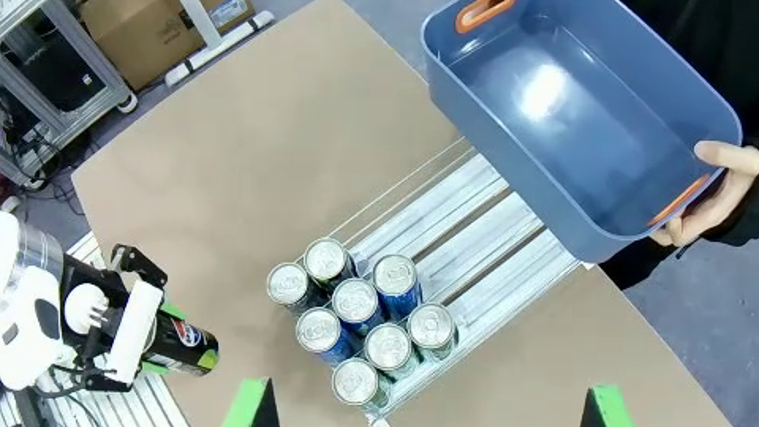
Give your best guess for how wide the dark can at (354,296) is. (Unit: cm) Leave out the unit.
6.3
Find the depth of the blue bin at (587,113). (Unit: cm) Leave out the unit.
58.5
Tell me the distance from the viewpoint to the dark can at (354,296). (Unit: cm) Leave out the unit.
63.7
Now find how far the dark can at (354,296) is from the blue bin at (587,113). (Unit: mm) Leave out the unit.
327
